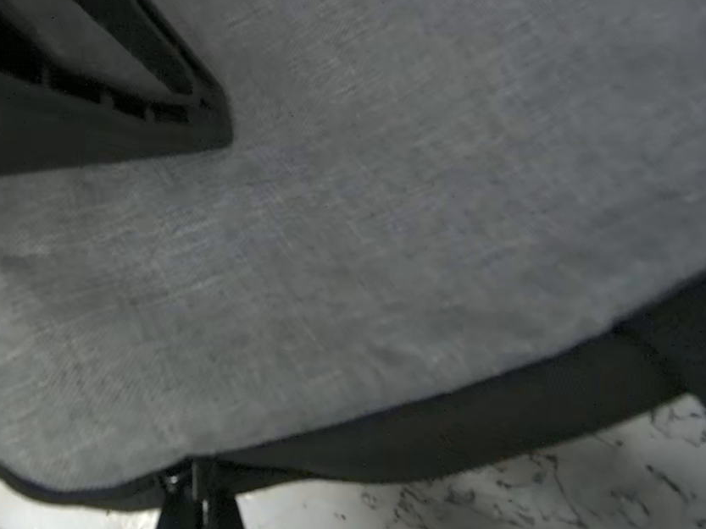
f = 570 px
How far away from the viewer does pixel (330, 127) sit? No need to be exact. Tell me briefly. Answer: 5 inches from the camera.
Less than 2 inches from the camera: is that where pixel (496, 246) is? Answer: no
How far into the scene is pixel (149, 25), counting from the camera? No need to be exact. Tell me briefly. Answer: Somewhere near 4 inches.
